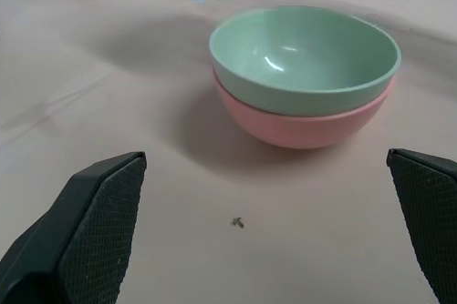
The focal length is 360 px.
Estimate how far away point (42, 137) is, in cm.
32.5
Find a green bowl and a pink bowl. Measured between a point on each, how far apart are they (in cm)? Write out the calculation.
Green bowl: at (298, 61), depth ≈ 33.6 cm
Pink bowl: at (292, 132), depth ≈ 24.4 cm
Gap across the image ≈ 7.0 cm
Depth gap = 33.6 - 24.4 = 9.2 cm
Straight-line distance = √(gap across the image² + depth gap²) = √(7.0² + 9.2²) = 11.6 cm
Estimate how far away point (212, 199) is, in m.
0.254
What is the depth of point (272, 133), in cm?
25.3
